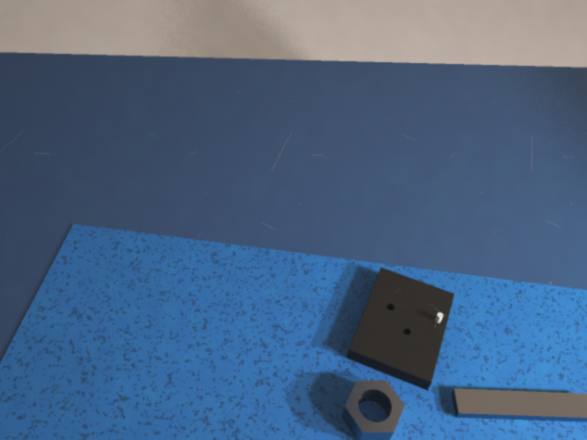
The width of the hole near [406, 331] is 6 millimeters.
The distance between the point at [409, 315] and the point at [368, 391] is 80 millimeters.
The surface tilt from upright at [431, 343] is 90 deg.
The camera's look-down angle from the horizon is 48 deg.
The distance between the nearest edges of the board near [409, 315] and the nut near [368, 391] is 16 millimeters.
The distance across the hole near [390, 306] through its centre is 7 millimeters.
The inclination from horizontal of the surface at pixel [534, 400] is 0 deg.
